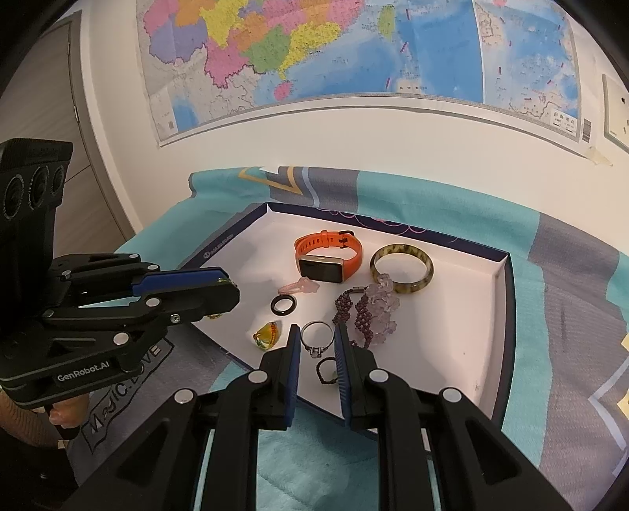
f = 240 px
(1) Can I get the width of the orange-strapped smartwatch?
Solution: around 6.1 centimetres
(2) What depth does the camera see the shallow white-lined tray at?
Solution: around 16.2 centimetres
(3) How far off is the orange-strapped smartwatch from whoever took this picture?
Solution: around 21.2 centimetres
